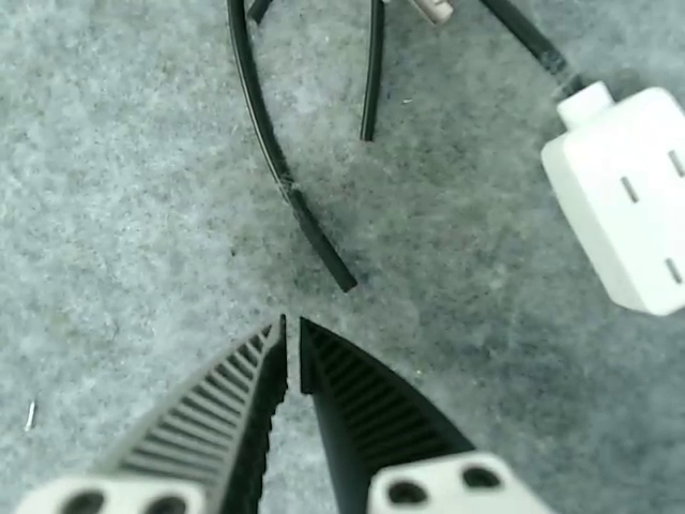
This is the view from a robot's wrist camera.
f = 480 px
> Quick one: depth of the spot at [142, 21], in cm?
14.6 centimetres
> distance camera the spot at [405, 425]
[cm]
8.8 centimetres
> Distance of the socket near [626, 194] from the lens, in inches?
4.5 inches
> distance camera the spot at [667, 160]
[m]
0.112 metres
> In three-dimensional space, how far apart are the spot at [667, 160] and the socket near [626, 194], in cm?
1.2 centimetres
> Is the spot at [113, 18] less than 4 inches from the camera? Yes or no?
no
